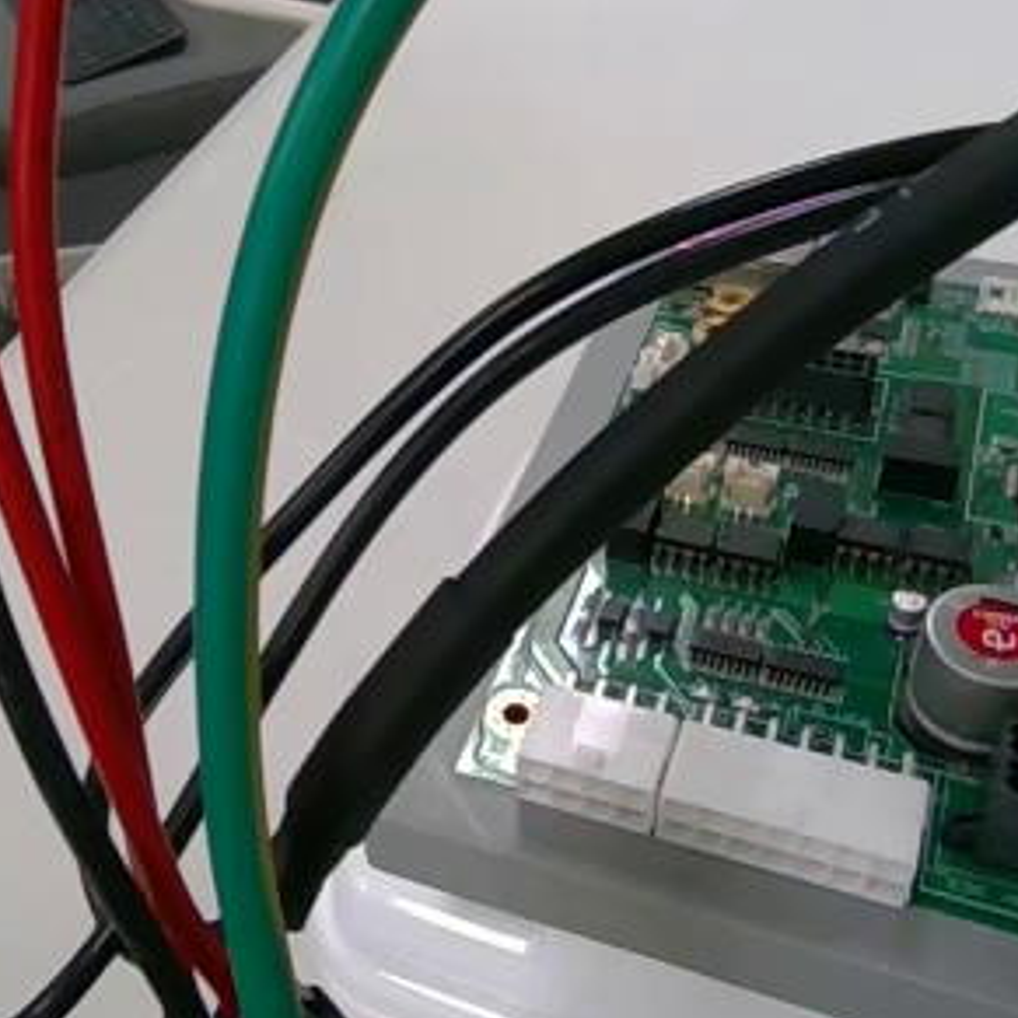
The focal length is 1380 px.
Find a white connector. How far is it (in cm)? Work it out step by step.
Pixel: (568, 750)
Edge pixels: (526, 739), (661, 774)
Apparent size = sqrt((661 - 526)**2 + (774 - 739)**2) = 139 px
Actual size ~ 1.8 cm
Depth = focal length * actual size / apparent size = 1380 * 1.8 / 139 = 17.9 cm
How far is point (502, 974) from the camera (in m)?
0.21
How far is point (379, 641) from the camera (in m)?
0.41
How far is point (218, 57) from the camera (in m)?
1.26
